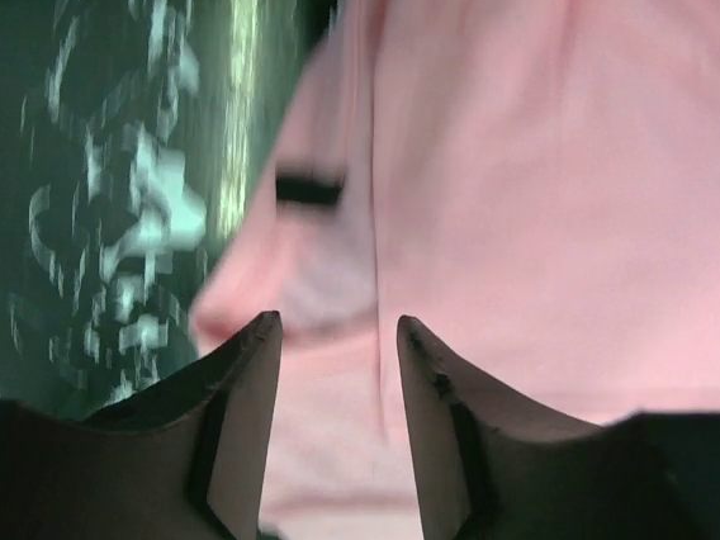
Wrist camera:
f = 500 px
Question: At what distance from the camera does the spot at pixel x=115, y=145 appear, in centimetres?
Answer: 15.2 cm

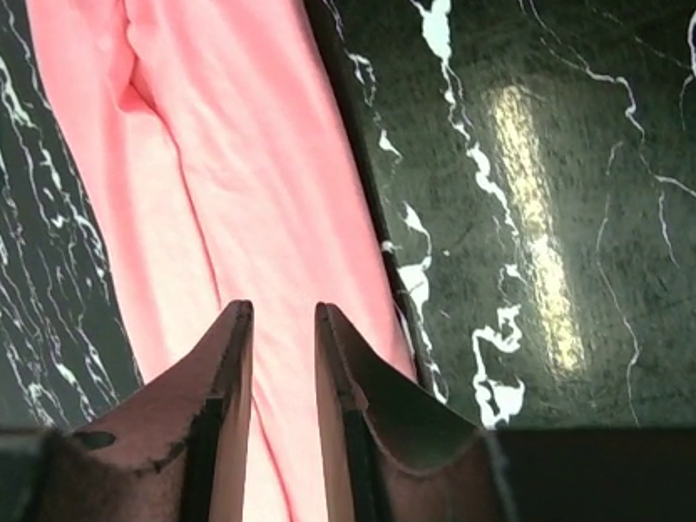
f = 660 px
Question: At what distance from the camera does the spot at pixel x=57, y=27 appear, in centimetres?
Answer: 35.7 cm

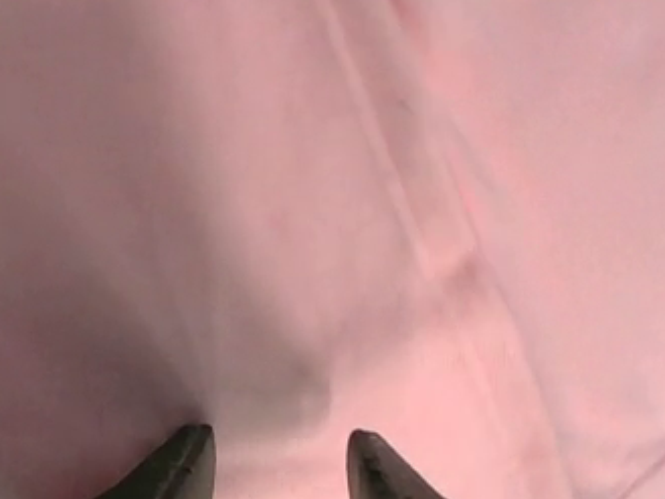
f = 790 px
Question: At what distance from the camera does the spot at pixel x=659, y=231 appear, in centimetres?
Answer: 19.1 cm

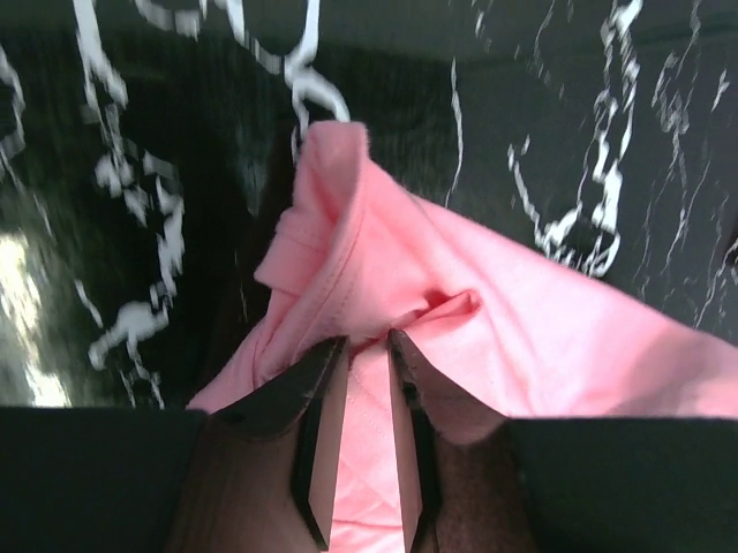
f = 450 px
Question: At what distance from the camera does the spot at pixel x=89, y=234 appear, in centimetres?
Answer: 11.0 cm

